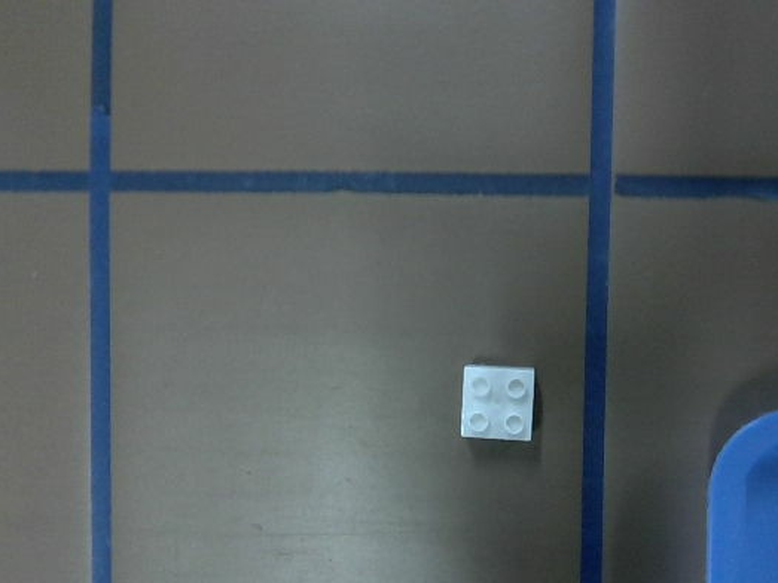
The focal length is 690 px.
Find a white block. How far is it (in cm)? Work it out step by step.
Location: (496, 393)
Edge pixels: (495, 438), (499, 366)
Size in the image = sqrt((499 - 495)**2 + (438 - 366)**2) = 72 px
Actual size ~ 3.3 cm
Depth = focal length * actual size / size in the image = 690 * 3.3 / 72 = 31.6 cm
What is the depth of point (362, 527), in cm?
33.6
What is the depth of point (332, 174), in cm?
32.9
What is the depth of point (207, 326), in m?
0.336
